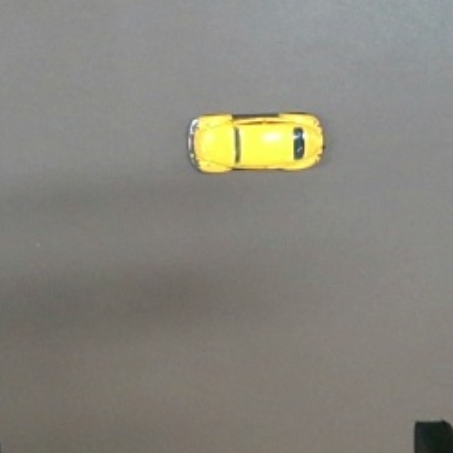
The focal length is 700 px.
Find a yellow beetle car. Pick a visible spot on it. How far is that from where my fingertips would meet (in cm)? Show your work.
Where the fingertips would meet: at (210, 434), depth ≈ 16.4 cm
Yellow beetle car: at (270, 140), depth ≈ 55.4 cm
Ahead = object depth - fingertip depth = 55.4 - 16.4 = 39.0 cm
Right of the fingertips ≈ 2.2 cm
Down from the fingertips ≈ -9.0 cm
Straight-line distance = √(ahead² + right² + down²) = √(39.0² + 2.2² + (-9.0)²) = 40.1 cm
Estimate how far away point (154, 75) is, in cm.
58.9
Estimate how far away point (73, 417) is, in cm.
63.9
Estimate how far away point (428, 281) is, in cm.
60.6
